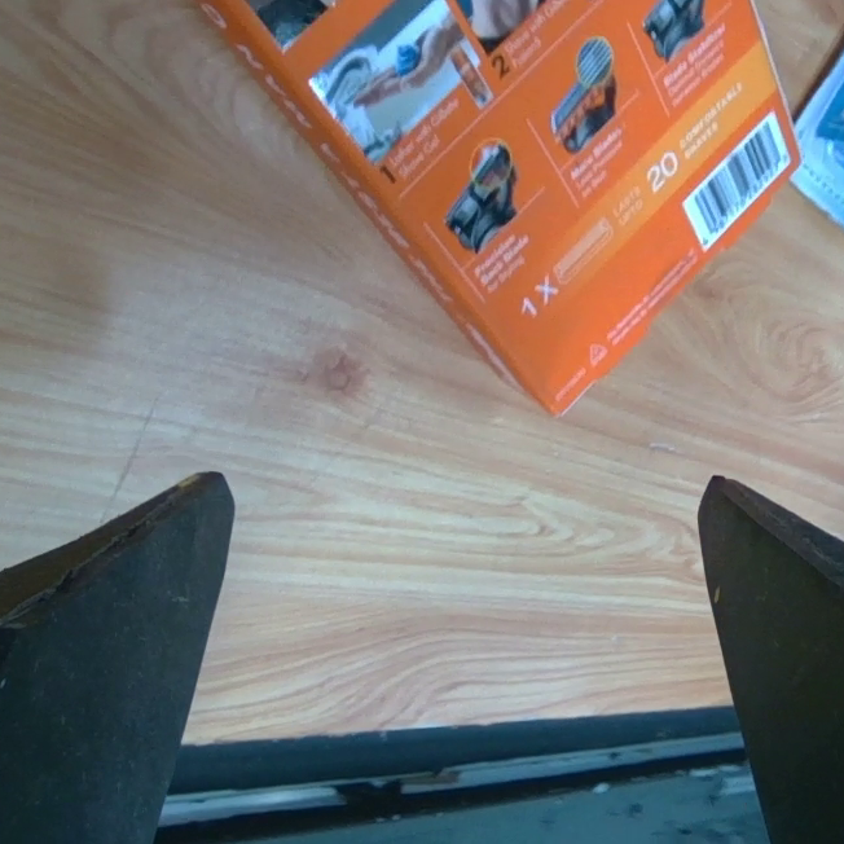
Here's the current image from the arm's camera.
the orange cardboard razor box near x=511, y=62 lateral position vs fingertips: right 0.3 inches
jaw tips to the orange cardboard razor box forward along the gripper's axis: 3.0 inches
